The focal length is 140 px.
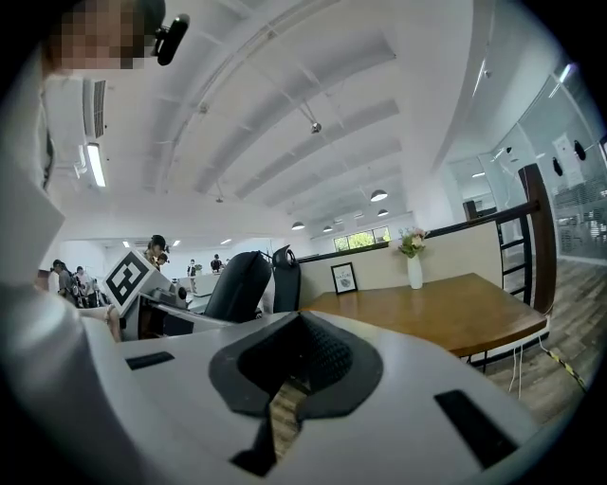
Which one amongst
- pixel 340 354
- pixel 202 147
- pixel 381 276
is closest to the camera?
pixel 340 354

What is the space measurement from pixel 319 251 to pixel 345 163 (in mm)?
3460

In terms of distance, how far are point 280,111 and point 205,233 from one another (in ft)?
12.630

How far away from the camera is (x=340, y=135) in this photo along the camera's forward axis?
296.1cm

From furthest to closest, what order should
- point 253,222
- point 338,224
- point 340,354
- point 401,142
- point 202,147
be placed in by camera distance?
1. point 338,224
2. point 253,222
3. point 401,142
4. point 202,147
5. point 340,354

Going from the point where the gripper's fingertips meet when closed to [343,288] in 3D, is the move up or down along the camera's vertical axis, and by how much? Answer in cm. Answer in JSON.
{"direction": "down", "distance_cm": 27.9}

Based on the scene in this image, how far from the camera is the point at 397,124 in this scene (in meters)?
2.536

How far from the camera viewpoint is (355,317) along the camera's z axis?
0.556 metres

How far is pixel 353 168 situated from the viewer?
13.393ft

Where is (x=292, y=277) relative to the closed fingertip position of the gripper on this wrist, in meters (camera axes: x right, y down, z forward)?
(-0.057, 0.206, 0.871)

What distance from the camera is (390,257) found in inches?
32.46

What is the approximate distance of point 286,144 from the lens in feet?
9.975

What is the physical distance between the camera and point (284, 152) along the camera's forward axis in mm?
3324

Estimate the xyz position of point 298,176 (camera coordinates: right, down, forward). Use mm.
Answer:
(-110, -1988, 4261)

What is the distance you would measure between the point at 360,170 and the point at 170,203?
585.7cm

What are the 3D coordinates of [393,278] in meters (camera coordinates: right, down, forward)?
(0.574, 0.239, 0.796)

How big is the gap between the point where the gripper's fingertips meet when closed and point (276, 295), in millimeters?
1197

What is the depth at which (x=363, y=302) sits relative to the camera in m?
0.691

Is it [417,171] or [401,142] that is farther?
[417,171]

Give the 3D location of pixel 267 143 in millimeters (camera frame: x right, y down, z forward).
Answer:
(-759, -2171, 2816)

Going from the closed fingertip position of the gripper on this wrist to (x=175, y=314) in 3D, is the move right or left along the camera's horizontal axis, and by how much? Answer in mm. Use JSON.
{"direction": "left", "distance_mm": 117}

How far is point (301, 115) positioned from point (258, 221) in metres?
3.784

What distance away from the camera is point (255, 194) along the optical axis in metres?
4.737

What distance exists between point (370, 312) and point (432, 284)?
1.378 feet

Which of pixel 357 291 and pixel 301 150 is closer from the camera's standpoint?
pixel 357 291

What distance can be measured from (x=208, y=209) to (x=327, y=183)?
4.019 m
